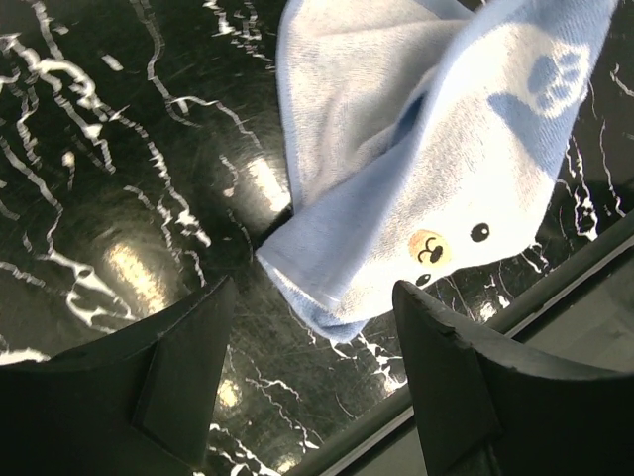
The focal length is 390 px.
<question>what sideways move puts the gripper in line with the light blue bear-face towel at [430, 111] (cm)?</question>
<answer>Right: 6.6 centimeters.</answer>
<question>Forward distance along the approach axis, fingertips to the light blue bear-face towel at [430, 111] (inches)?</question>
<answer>4.8 inches.</answer>
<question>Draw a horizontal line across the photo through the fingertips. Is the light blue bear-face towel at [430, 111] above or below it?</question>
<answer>Above.</answer>
